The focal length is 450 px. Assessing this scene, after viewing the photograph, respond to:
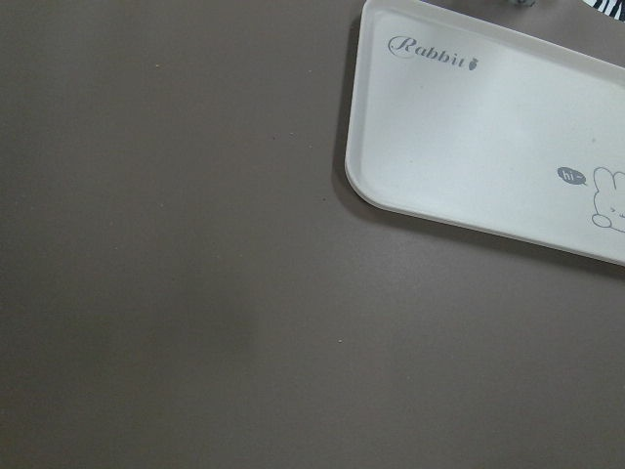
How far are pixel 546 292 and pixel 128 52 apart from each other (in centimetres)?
35.8

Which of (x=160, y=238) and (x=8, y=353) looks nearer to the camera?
(x=8, y=353)

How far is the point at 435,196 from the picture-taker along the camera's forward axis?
347mm

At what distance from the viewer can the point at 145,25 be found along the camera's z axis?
0.347m

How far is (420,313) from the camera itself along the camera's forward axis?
30.8 cm

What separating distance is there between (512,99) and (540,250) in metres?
0.149

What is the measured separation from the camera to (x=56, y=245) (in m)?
0.268

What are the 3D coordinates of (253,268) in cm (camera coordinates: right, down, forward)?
(-3.8, 2.0, 29.2)

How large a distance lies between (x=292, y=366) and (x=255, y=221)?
9.8 centimetres

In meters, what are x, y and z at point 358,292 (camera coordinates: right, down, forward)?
(0.031, 0.037, 0.303)

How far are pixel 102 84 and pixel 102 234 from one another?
11.5 cm

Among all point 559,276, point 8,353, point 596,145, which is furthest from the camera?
point 596,145

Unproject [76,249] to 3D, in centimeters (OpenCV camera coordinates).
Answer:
(-14.1, 0.7, 27.0)

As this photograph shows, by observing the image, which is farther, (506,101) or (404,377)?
(506,101)

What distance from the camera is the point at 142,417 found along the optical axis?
0.244 meters

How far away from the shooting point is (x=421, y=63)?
0.403 m

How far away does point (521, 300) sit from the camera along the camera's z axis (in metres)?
0.331

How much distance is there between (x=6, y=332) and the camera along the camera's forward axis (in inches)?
9.62

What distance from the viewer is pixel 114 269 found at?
271 millimetres

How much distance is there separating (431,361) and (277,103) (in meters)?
0.217

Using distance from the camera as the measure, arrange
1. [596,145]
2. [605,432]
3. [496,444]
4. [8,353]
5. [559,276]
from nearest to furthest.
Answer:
[8,353] < [496,444] < [605,432] < [559,276] < [596,145]

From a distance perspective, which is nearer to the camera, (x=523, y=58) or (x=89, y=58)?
(x=89, y=58)

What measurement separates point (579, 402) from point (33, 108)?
41.7 cm
